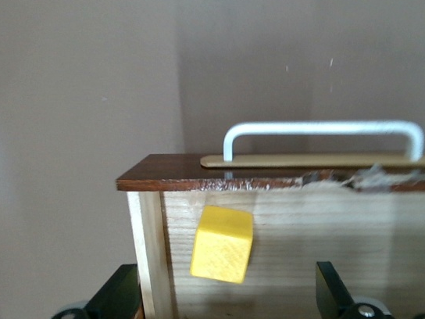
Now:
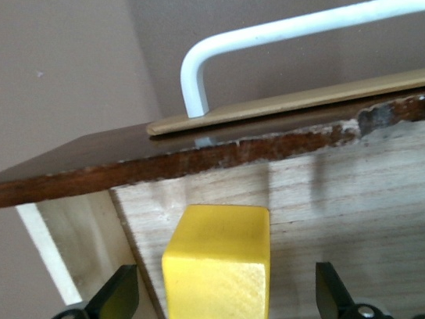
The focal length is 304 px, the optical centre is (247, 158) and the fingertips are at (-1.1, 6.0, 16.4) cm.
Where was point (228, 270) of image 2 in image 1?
[230, 241]
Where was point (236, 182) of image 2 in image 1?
[236, 196]
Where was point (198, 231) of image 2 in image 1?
[214, 219]
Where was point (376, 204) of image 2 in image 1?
[313, 220]
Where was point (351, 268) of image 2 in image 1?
[294, 257]
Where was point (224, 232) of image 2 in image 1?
[229, 222]
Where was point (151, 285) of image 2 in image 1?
[170, 253]
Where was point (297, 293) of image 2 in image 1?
[260, 270]
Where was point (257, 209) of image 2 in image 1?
[246, 213]
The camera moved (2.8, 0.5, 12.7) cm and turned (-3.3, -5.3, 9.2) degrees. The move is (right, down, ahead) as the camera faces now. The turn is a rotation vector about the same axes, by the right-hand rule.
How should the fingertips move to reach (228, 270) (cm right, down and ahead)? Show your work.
In image 1: (230, 241)
Lens distortion: small
Corrected for the turn = (230, 241) rotated by (3.3, 5.3, -9.2) degrees = (270, 222)
Parallax in y = 222 - 270 = -48 px
Pixels from centre = 222 - 158 = 64 px
Depth = (focal length · move down - pixels from centre · move ahead) / parallax = (304 · 0.5 - 64 · 12.7) / (-48) = (152 - 812.8) / (-48) = -660.8 / (-48) = 13.8 cm
Right of the camera = (x - centre x) · depth / focal length = (228 - 247) · 13.8 / 304 = -0.9 cm
Down from the camera = (y - centre y) · depth / focal length = (270 - 158) · 13.8 / 304 = 5.1 cm
From the fingertips = (right, down, depth) - fingertips = (-0.9, 5.1, 13.8) - (-1.1, 6.0, 16.4) = (0.2, -0.9, -2.6) cm
Would the fingertips close on that exact spot? maybe
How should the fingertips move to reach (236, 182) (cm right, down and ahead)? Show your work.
In image 1: (236, 196)
Lens distortion: small
Corrected for the turn = (236, 196) rotated by (3.3, 5.3, -9.2) degrees = (269, 177)
Parallax in x = 269 - 236 = 33 px
Pixels from centre = 269 - 247 = 22 px
Depth = (focal length · move right - pixels from centre · move ahead) / parallax = (304 · 2.8 - 22 · 12.7) / 33 = (851.2 - 279.4) / 33 = 571.8 / 33 = 17.3 cm
Right of the camera = (x - centre x) · depth / focal length = (236 - 247) · 17.3 / 304 = -0.6 cm
Down from the camera = (y - centre y) · depth / focal length = (182 - 158) · 17.3 / 304 = 1.4 cm
From the fingertips = (right, down, depth) - fingertips = (-0.6, 1.4, 17.3) - (-1.1, 6.0, 16.4) = (0.5, -4.6, 0.9) cm
Would the fingertips close on that exact spot? no
